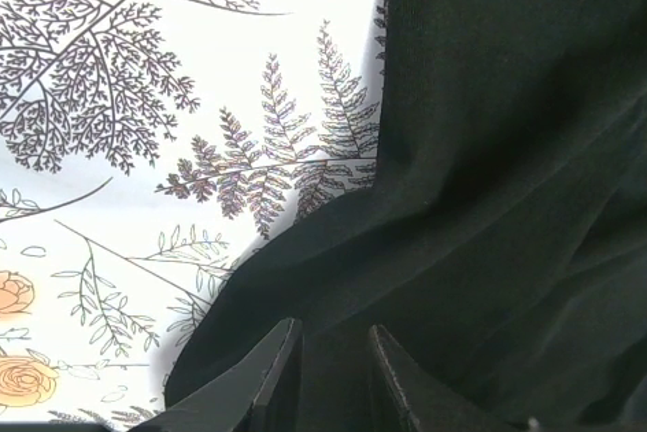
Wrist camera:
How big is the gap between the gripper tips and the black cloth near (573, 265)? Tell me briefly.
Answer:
roughly 12.6 centimetres
